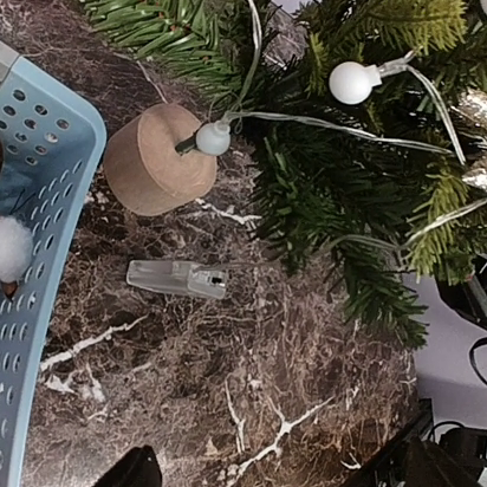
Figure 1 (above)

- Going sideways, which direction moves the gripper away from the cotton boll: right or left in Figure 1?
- right
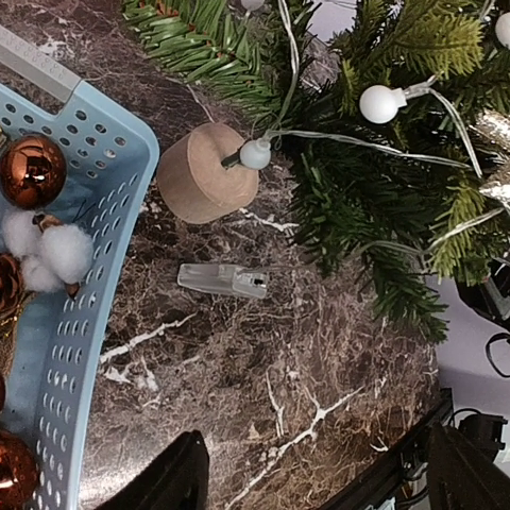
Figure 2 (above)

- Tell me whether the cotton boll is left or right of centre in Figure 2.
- left
